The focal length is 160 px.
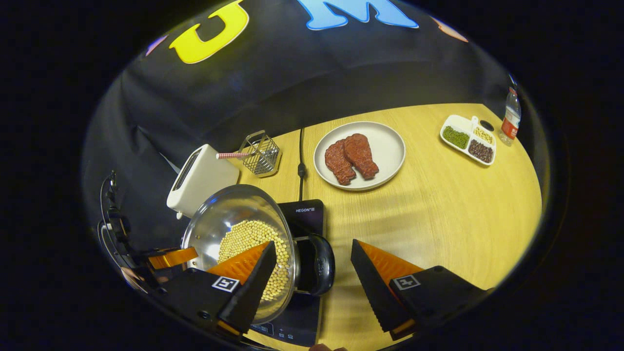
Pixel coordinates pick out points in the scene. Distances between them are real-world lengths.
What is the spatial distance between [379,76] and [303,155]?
372 mm

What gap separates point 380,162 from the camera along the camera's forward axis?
1.076ft

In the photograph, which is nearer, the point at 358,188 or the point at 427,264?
the point at 427,264

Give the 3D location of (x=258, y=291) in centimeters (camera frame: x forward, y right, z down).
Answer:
(8.0, -3.9, 9.2)

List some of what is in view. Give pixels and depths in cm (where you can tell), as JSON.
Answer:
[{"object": "wooden table", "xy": [448, 209]}, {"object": "plate", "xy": [390, 141], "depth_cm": 34.2}, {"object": "divided dish", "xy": [468, 139]}, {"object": "pot", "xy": [229, 212], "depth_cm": 27.1}, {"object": "bottle", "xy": [510, 117]}, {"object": "power cable", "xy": [301, 156]}]

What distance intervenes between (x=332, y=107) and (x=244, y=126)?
0.344m

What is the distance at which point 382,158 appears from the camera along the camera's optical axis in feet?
1.089

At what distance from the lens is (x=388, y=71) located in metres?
0.326

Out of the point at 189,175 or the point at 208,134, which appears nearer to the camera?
the point at 189,175

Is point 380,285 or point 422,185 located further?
point 422,185

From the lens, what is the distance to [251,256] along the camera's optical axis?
112mm

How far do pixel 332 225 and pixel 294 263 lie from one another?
164mm

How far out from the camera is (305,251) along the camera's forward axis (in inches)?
8.46

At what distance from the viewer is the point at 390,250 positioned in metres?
0.215

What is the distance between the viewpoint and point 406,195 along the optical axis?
26.2cm

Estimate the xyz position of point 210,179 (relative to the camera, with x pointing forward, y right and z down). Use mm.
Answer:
(371, -287, 0)

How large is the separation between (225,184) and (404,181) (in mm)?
477

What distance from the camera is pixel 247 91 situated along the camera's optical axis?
1.351 ft
